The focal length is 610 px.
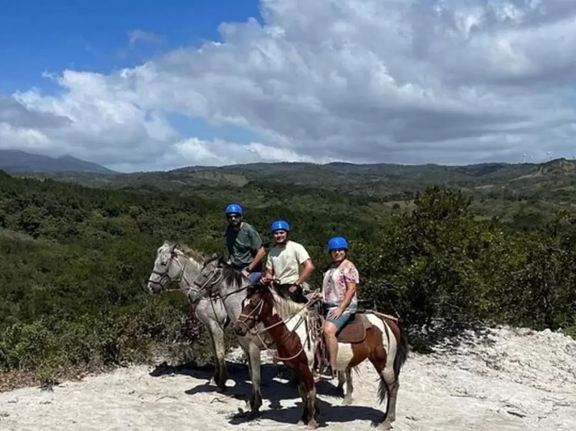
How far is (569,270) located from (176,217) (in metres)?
66.6

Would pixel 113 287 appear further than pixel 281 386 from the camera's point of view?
Yes

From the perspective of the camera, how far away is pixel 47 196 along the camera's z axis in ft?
257

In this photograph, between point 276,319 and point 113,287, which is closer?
point 276,319

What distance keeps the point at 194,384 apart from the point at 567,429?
4.83 metres

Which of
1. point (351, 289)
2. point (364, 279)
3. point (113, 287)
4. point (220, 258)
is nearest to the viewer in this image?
point (351, 289)

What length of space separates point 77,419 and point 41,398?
91cm

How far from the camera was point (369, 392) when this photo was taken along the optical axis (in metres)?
8.47

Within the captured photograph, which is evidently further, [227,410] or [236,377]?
[236,377]

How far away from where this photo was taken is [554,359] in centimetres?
1130

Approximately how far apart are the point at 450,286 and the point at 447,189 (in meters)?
2.31

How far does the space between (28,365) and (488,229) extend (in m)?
8.31

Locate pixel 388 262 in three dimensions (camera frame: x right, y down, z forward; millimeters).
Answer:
(1909, 898, 11571)

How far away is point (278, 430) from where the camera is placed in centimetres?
661

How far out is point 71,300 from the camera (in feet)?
93.6

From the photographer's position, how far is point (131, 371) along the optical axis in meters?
8.67

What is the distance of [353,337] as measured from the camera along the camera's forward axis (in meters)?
6.76

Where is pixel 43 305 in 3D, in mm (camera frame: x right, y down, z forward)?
(-11666, 4301, 29182)

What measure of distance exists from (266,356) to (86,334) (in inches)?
111

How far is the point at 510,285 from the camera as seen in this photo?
46.3ft

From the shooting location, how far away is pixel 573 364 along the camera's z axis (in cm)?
1126

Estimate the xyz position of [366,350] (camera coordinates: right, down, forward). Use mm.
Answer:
(871, 1508, 6825)

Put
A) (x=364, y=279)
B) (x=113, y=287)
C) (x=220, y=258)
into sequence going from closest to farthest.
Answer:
(x=220, y=258) → (x=364, y=279) → (x=113, y=287)
